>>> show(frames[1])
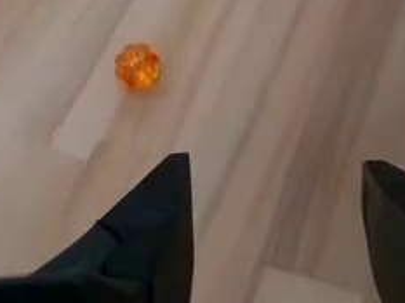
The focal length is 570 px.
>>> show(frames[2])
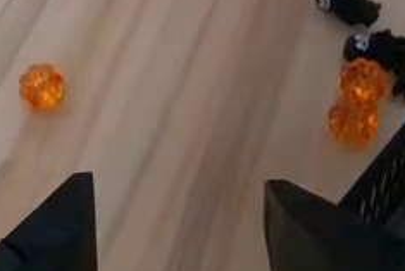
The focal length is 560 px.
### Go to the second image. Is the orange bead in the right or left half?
left

